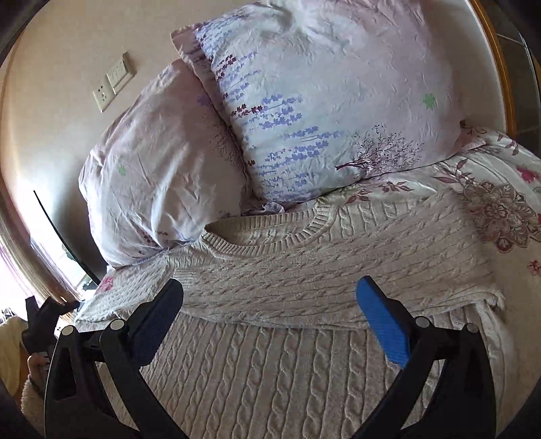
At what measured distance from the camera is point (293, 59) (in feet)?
0.70

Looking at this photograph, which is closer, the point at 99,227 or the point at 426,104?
the point at 426,104

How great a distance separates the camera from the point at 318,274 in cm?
20.6

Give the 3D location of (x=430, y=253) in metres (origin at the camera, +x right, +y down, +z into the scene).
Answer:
(0.141, 0.030, 0.142)

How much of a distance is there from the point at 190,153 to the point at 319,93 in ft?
0.68

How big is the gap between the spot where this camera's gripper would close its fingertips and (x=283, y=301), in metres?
0.08

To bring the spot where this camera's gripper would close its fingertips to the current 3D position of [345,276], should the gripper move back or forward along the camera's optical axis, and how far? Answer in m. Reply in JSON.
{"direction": "forward", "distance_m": 0.057}

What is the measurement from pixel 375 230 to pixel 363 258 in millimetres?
41

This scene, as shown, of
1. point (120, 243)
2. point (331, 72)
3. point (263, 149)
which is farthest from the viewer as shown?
point (120, 243)

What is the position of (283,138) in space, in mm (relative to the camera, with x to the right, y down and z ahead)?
(19, -113, 276)

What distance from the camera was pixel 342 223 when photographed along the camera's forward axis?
0.25 metres

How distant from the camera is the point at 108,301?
362 mm

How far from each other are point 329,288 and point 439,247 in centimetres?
11.2

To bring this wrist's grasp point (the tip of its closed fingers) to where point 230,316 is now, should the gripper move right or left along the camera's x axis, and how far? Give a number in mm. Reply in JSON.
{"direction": "left", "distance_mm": 44}

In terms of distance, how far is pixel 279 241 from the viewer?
286mm

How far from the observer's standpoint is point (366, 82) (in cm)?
19.6

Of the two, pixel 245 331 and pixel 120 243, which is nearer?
pixel 245 331

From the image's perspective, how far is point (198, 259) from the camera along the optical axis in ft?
1.09

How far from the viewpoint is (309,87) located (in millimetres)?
225

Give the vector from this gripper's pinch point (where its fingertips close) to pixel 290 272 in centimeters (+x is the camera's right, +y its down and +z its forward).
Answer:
(2.2, 2.3, 9.6)

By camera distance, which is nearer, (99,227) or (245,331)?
(245,331)

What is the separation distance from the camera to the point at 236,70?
256 millimetres

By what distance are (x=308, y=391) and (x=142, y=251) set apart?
0.45 metres

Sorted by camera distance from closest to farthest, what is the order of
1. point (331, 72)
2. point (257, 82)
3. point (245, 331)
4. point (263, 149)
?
point (245, 331) < point (331, 72) < point (257, 82) < point (263, 149)

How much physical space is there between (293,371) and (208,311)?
0.434 feet

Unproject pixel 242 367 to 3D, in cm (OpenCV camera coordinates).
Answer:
(-2.4, 13.0, 14.8)

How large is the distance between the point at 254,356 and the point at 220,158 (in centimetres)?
27.8
